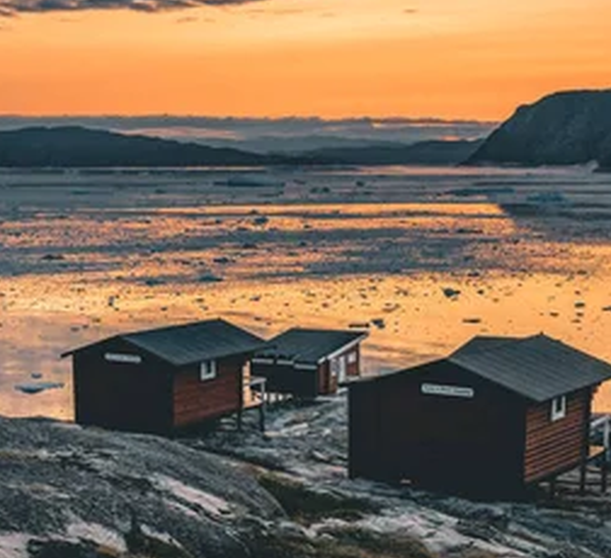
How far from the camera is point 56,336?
65181 mm

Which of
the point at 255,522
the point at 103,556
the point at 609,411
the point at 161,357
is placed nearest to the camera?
the point at 103,556

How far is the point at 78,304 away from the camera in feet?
255

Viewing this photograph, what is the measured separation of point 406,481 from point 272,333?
30593 mm

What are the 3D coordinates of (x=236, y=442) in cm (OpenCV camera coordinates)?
(-267, 637, 4341)

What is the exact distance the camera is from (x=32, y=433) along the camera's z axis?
3168cm

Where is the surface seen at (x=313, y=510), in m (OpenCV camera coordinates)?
(0.26, 6.57, 31.61)

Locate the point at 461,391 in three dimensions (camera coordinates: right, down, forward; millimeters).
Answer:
(5152, 3714, 36300)

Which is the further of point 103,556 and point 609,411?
point 609,411

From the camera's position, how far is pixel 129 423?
44.4 meters

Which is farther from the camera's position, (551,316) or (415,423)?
(551,316)

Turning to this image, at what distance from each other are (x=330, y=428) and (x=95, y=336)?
2252cm

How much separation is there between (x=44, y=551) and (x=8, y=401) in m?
29.2

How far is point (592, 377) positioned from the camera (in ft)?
128

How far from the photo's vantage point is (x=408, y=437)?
37.5m

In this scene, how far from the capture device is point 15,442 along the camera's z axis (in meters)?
30.3

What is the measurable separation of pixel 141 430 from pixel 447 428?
1364 cm

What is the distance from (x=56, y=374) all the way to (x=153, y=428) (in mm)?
13110

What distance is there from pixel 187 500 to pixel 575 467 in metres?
17.0

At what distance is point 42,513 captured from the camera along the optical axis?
23.7 metres

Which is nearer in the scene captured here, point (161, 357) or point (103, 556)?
point (103, 556)

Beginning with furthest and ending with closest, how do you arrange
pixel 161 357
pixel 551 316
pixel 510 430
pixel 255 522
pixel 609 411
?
pixel 551 316 > pixel 609 411 > pixel 161 357 > pixel 510 430 > pixel 255 522

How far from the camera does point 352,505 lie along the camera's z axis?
32.7 metres
